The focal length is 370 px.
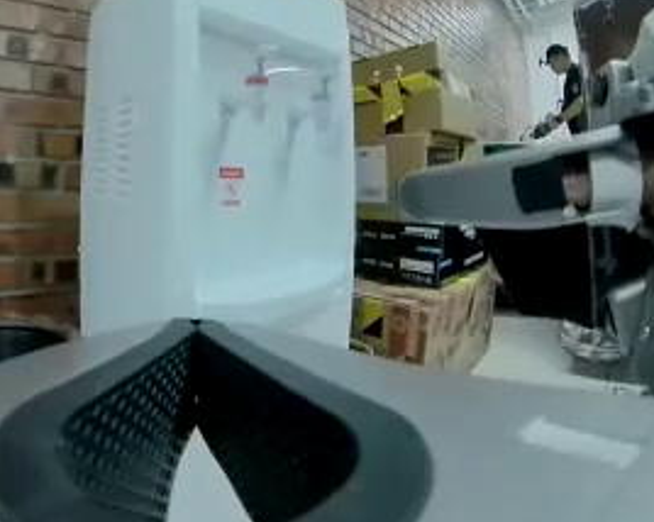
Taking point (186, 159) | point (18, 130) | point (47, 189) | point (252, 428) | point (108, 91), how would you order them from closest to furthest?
1. point (252, 428)
2. point (186, 159)
3. point (108, 91)
4. point (18, 130)
5. point (47, 189)

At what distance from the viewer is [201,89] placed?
329 millimetres

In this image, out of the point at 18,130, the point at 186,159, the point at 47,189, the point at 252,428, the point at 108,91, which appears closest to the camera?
the point at 252,428

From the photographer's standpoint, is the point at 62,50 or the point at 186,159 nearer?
the point at 186,159

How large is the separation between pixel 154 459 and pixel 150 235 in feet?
0.898

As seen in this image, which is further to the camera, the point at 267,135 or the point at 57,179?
the point at 57,179

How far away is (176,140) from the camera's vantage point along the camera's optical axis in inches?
11.43

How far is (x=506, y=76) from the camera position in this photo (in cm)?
350.6

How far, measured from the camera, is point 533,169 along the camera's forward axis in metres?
0.140

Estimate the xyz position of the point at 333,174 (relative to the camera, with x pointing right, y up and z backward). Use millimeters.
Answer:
(11, 116, -509)

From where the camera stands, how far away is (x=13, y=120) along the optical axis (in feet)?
1.437

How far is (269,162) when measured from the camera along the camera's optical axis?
0.426 metres

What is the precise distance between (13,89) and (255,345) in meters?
0.666

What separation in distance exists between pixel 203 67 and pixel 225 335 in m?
0.323

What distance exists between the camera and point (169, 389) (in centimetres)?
9.6

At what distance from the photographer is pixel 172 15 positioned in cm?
26.2

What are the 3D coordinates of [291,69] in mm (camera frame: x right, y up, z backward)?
(-34, 241, -432)

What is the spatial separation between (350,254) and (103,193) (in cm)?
34.5

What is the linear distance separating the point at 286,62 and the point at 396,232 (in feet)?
2.274

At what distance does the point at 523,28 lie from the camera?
4398mm

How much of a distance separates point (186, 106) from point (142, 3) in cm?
14.9

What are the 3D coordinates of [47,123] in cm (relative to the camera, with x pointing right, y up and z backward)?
(-48.4, 22.2, -48.8)

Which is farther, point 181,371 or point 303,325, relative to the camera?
point 303,325
